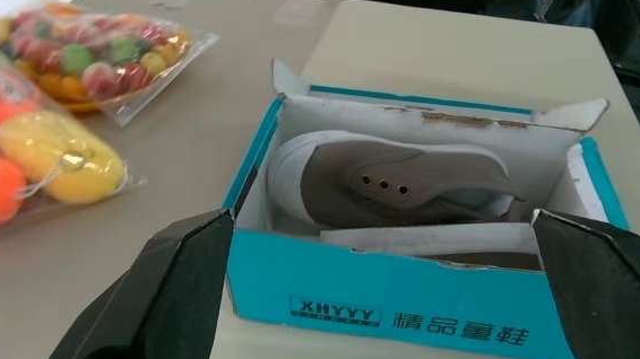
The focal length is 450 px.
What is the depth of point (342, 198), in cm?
26.7
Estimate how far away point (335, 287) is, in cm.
22.5
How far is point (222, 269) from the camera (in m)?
0.096
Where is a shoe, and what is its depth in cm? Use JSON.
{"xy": [331, 178], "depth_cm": 26.3}
